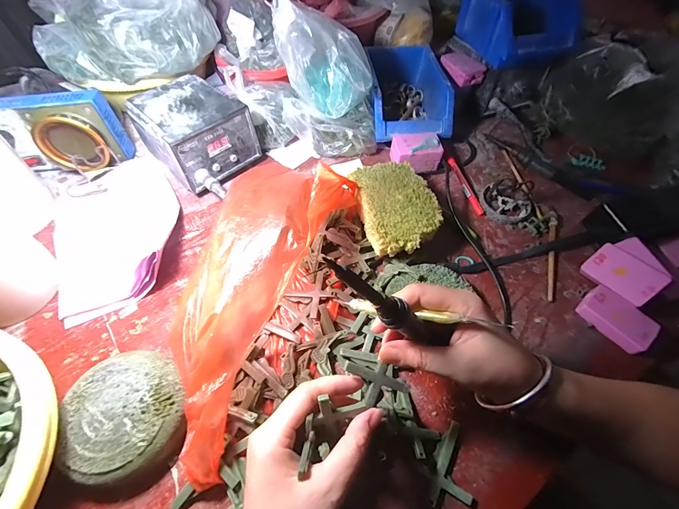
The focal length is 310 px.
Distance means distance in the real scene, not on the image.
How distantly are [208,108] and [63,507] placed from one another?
42.8 cm

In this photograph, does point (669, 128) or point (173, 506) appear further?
point (669, 128)

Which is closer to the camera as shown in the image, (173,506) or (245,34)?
(173,506)

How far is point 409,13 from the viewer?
21.56 inches

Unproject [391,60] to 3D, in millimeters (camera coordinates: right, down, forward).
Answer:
(89, -337, 543)

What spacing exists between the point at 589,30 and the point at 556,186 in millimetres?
336

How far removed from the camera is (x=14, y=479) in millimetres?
205

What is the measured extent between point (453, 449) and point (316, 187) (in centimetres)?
28.4

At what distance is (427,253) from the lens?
0.437 meters

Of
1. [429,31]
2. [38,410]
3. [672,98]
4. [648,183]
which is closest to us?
[38,410]

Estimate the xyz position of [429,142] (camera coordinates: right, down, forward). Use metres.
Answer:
(0.134, -0.166, 0.463)

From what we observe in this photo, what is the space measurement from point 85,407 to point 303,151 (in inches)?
15.83

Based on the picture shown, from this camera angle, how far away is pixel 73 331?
337 millimetres

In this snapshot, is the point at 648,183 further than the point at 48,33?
Yes

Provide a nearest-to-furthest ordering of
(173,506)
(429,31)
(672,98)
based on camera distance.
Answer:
(173,506) → (672,98) → (429,31)

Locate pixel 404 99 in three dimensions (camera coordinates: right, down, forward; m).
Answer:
(0.112, -0.269, 0.541)

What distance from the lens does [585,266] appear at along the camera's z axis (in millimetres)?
384

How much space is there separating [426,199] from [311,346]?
219 mm

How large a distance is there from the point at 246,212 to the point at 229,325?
0.121m

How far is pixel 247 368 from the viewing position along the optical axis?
298mm

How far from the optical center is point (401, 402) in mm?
299

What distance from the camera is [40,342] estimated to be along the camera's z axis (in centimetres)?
32.9

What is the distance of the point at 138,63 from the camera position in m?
0.426
